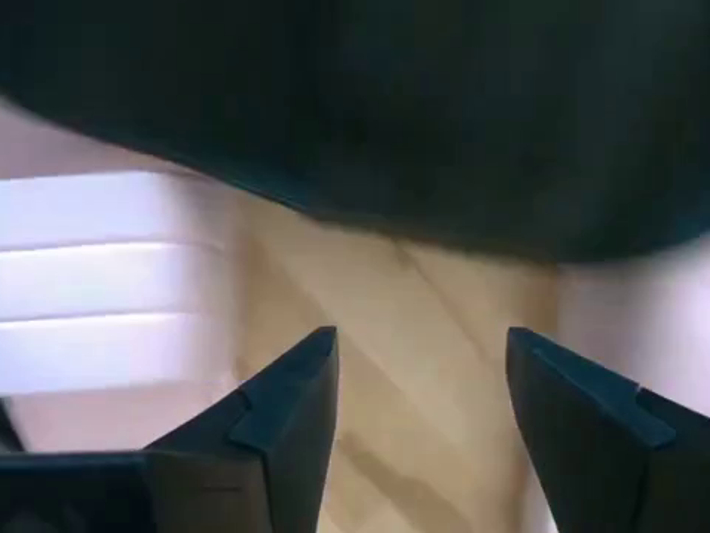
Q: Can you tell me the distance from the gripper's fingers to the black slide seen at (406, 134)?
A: approx 9.6 cm
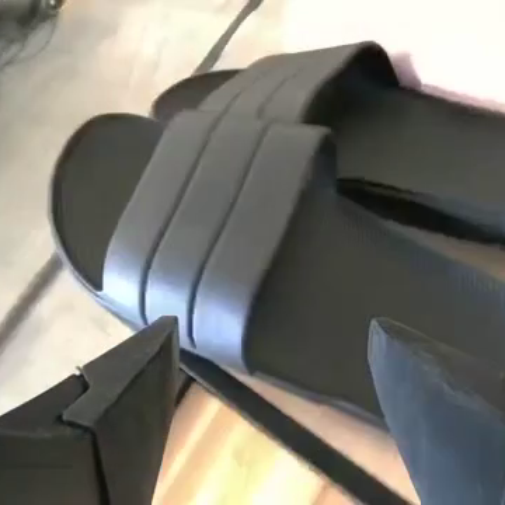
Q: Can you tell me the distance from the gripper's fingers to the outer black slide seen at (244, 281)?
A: approx 8.8 cm
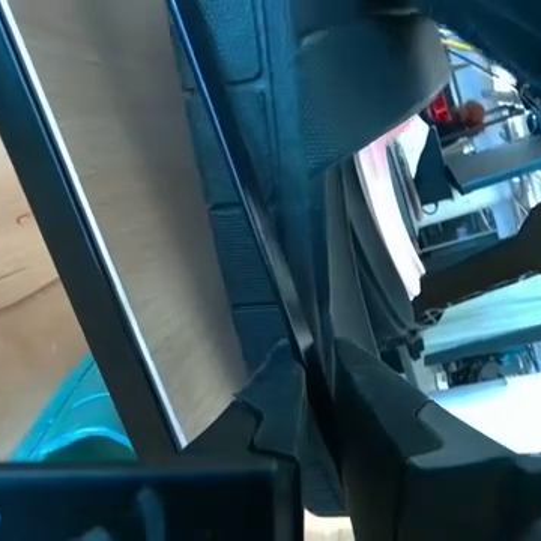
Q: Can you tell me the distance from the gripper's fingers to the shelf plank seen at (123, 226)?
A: approx 5.8 cm
